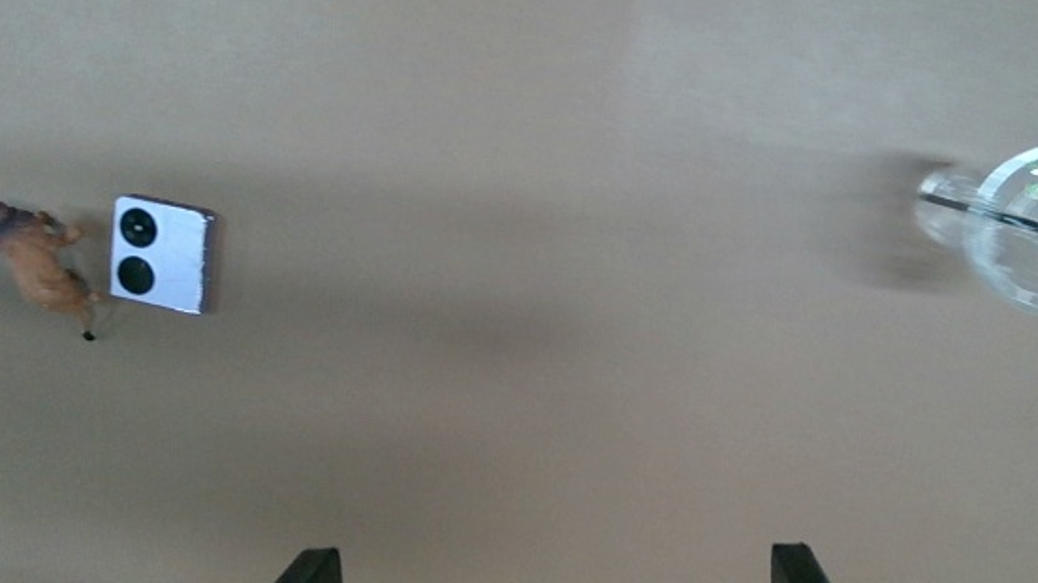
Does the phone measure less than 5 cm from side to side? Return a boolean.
false

